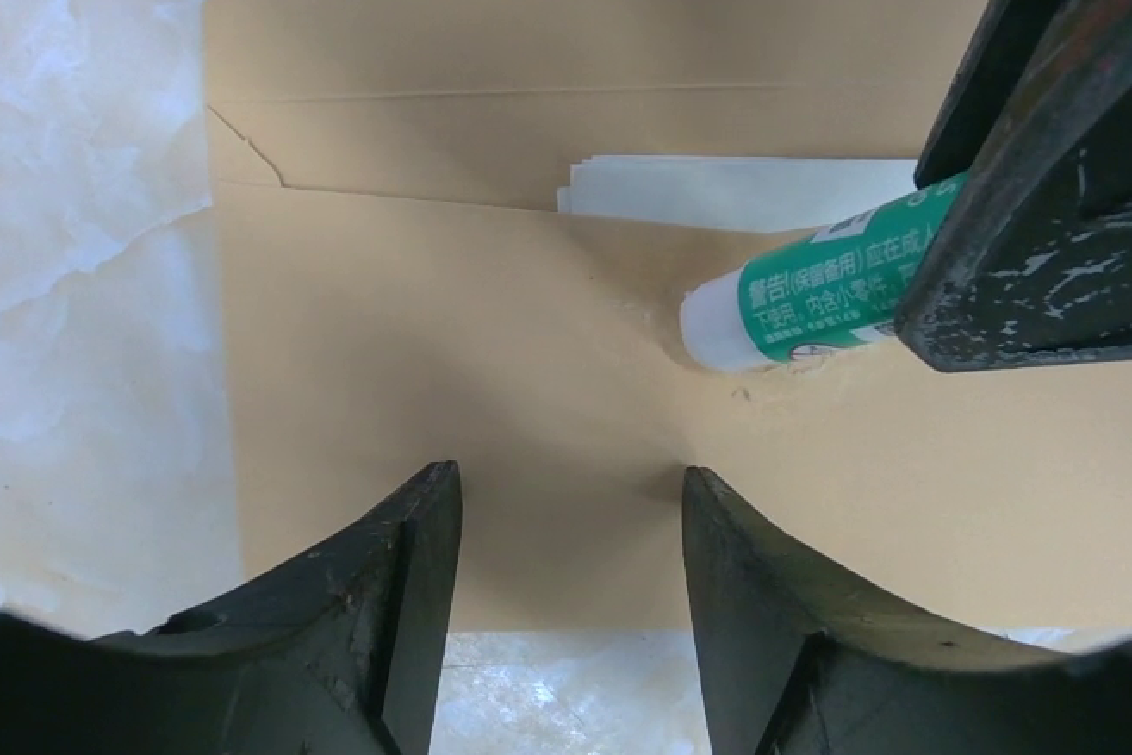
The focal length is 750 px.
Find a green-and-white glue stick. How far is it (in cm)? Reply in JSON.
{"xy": [803, 304], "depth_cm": 11.3}
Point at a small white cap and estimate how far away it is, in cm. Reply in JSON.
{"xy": [722, 349], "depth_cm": 13.3}
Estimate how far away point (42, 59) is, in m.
0.146
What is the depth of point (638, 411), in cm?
15.2
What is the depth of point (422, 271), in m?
0.149
